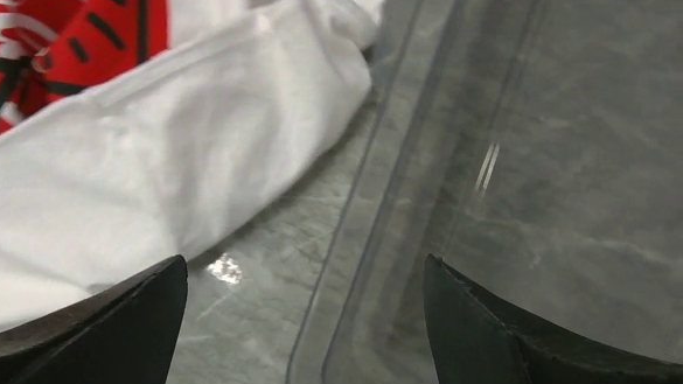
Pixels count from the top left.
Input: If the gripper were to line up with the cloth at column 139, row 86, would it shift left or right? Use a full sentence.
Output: Aligning the TCP with the cloth at column 139, row 86 requires a shift to the left.
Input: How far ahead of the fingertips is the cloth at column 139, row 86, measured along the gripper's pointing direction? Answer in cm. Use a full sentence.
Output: Moving straight along its axis, the tool tip reaches the level of the cloth at column 139, row 86 after 12.1 cm.
